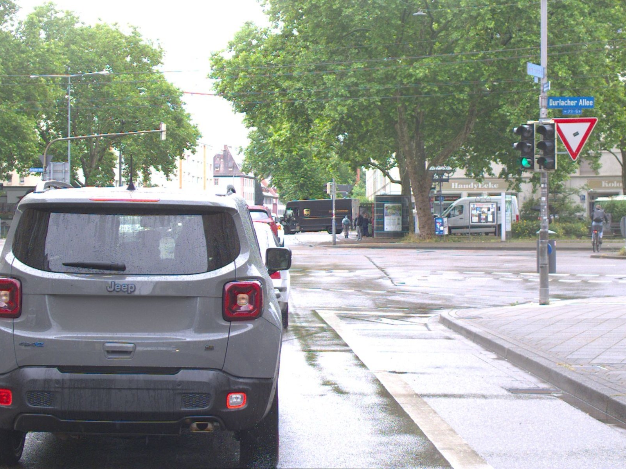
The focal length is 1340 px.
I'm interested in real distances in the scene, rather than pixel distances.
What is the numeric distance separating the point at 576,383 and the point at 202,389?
5.85 m

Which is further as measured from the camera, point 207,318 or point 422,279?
point 422,279

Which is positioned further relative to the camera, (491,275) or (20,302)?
(491,275)

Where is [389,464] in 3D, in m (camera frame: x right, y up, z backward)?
(0.47, -1.40, -8.21)

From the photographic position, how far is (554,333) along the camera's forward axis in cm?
1613

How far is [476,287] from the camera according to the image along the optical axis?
91.8 feet

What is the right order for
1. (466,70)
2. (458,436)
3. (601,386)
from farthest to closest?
(466,70) > (601,386) > (458,436)

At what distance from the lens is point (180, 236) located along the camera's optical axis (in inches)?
283

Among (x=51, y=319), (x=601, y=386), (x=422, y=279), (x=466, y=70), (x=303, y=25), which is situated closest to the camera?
(x=51, y=319)

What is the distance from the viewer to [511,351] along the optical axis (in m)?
14.9

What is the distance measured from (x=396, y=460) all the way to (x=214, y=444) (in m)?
1.83

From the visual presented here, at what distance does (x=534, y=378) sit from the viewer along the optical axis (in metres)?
13.1

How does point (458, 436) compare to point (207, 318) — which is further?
point (458, 436)

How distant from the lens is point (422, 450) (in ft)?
29.0

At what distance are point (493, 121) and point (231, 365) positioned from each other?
7194 centimetres

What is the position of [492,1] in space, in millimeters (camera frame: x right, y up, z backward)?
(8244, 10608, -61564)

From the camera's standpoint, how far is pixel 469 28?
72144mm

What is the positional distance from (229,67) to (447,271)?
36.5 metres

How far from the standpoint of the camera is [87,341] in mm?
7027

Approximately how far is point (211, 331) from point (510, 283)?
22.4 metres

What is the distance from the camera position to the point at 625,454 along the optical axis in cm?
872

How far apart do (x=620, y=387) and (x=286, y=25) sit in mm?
58341

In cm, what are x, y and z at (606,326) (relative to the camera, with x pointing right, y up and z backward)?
(372, -116, -1706)
